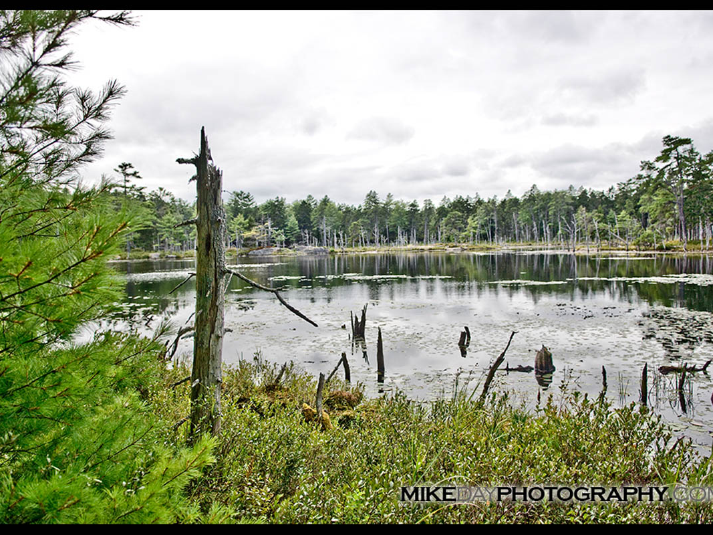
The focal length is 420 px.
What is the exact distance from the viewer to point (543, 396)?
896 cm

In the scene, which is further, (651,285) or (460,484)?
(651,285)

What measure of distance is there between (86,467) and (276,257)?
7545cm

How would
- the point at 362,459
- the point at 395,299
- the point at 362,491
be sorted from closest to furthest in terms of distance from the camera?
1. the point at 362,491
2. the point at 362,459
3. the point at 395,299

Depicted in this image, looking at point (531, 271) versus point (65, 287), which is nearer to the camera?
point (65, 287)

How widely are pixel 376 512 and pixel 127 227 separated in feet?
8.31

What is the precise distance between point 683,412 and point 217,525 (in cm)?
960

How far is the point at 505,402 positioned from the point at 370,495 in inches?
194

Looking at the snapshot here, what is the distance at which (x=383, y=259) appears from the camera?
6282 centimetres

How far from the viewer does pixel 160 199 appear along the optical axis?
74.1 metres

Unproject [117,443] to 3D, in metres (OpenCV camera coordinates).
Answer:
(-1.31, 0.96, 2.29)

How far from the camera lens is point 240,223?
79.2 m

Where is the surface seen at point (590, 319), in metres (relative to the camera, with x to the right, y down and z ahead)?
(9.53, 2.11, 16.88)

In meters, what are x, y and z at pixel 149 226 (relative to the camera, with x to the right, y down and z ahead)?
(-0.88, -0.18, 1.78)

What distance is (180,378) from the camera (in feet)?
28.2

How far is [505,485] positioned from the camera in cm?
364

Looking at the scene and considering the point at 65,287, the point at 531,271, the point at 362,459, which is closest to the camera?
the point at 65,287

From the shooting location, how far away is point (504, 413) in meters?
6.94

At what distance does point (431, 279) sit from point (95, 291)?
106 feet

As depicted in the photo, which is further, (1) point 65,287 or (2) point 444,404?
(2) point 444,404

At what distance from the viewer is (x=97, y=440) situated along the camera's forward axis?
2.23 meters

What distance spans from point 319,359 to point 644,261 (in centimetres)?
4311

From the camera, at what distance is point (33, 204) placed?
6.90 ft
